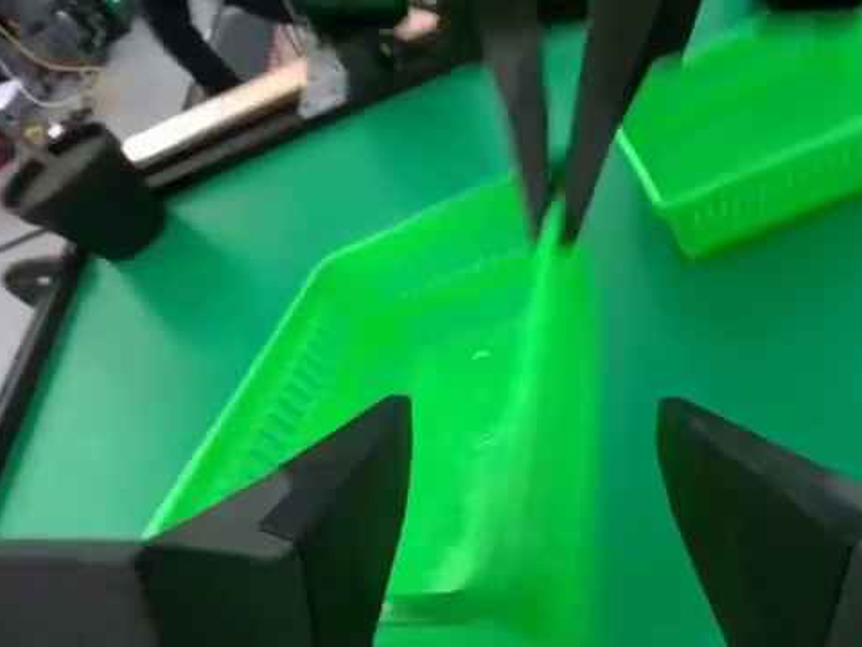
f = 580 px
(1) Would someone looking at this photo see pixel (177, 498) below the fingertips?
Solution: yes
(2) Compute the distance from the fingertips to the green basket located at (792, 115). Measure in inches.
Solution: approx 14.3 in
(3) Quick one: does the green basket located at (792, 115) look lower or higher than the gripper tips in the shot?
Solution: higher
